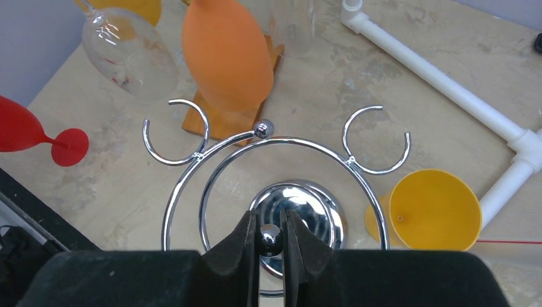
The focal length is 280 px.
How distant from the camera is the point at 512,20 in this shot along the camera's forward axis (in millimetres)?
477

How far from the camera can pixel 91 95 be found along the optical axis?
0.538 metres

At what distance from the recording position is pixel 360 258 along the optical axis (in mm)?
34

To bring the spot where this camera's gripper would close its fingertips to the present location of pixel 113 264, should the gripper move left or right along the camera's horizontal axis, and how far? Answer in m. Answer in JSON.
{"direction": "left", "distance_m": 0.017}

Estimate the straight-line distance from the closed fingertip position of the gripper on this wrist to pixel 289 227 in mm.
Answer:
27

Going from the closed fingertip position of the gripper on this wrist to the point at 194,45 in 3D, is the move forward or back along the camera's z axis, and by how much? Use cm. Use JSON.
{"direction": "forward", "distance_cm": 7.8}

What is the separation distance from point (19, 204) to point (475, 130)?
2.622 ft

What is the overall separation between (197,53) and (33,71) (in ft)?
1.761

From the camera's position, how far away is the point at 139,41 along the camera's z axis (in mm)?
258

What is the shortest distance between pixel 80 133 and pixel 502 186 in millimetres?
706

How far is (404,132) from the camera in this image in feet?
1.473

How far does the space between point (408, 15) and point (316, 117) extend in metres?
0.263

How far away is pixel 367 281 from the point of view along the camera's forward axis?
31 millimetres

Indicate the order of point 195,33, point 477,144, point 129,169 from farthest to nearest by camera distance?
point 129,169 → point 477,144 → point 195,33

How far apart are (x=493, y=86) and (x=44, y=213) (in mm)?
804

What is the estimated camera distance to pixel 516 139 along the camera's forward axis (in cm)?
40.4

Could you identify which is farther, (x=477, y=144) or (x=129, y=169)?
(x=129, y=169)

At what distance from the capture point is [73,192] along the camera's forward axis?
491mm

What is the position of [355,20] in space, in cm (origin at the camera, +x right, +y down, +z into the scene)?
(13.6, -23.3, 47.1)

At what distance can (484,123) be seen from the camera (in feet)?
1.408

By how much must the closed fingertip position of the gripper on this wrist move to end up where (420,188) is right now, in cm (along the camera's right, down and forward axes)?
(15.8, -0.2, 15.1)

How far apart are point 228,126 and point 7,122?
0.983 ft

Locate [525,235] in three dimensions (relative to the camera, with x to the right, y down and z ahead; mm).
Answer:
(356, 112, 391)

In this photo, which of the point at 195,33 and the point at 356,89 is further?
the point at 356,89

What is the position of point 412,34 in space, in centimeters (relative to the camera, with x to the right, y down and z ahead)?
(24.5, -21.9, 49.4)

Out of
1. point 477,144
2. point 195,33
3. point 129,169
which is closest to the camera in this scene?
point 195,33
